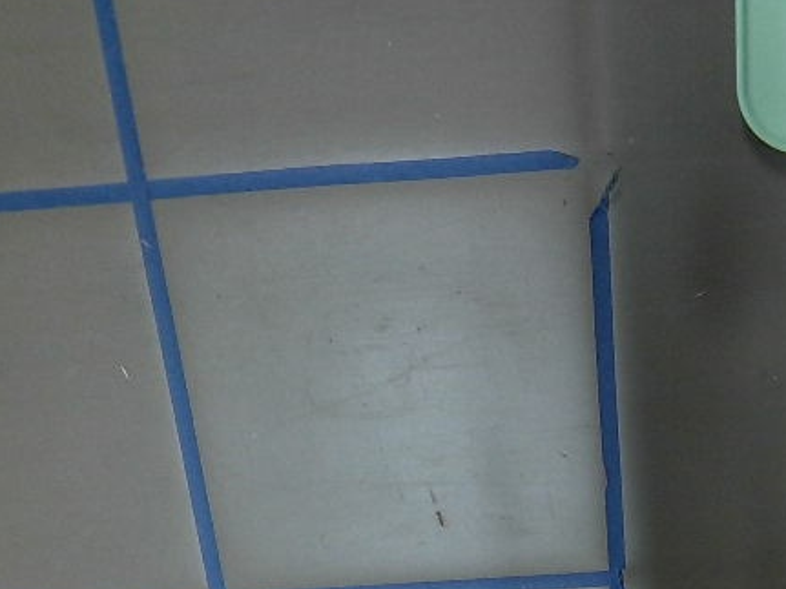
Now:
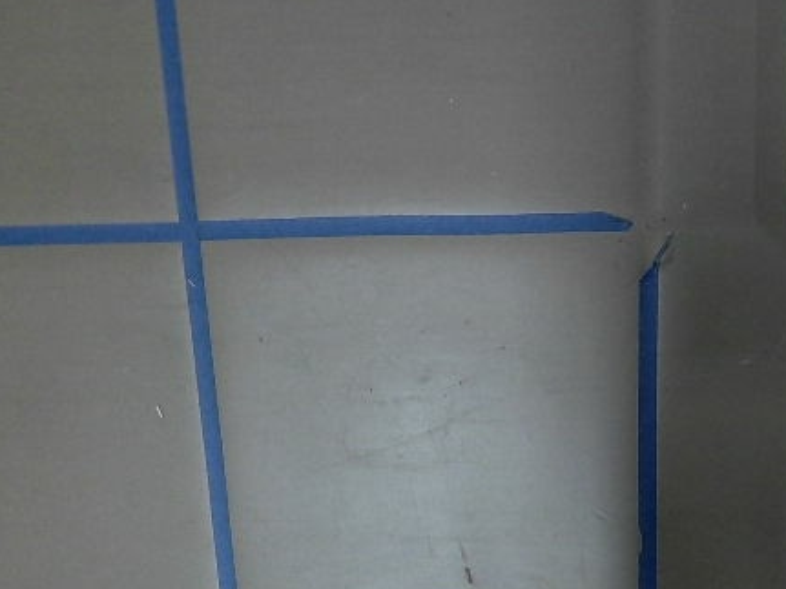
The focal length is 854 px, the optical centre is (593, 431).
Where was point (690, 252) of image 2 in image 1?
[638, 186]
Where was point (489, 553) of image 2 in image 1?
[459, 495]
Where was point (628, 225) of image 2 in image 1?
[575, 162]
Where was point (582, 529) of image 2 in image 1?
[548, 468]
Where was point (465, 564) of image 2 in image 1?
[436, 507]
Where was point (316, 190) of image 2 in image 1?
[261, 142]
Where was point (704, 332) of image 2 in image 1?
[657, 267]
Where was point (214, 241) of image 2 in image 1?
[164, 200]
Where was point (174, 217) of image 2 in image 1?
[122, 178]
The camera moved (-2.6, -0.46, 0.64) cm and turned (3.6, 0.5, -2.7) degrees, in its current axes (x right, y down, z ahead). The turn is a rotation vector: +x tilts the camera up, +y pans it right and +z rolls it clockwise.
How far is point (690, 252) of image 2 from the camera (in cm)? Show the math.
In image 1: (638, 186)
Lens distortion: small
With the camera's turn undone = (638, 186) rotated by (-3.6, -0.5, 2.7) degrees = (640, 245)
Parallax in x = 640 - 690 = -50 px
Pixels from centre = 640 - 593 = 47 px
Depth = (focal length * move right - pixels from centre * move ahead) / parallax = (854 * (-2.6) - 47 * 0.64) / (-50) = (-2220.4 - 30.08) / (-50) = -2250.48 / (-50) = 45.0 cm
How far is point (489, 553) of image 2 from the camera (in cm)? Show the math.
In image 1: (459, 495)
Lens distortion: small
With the camera's turn undone = (459, 495) rotated by (-3.6, -0.5, 2.7) degrees = (446, 543)
Parallax in x = 446 - 489 = -43 px
Pixels from centre = 446 - 593 = -147 px
Depth = (focal length * move right - pixels from centre * move ahead) / parallax = (854 * (-2.6) - (-147) * 0.64) / (-43) = (-2220.4 - (-94.08)) / (-43) = -2126.32 / (-43) = 49.4 cm
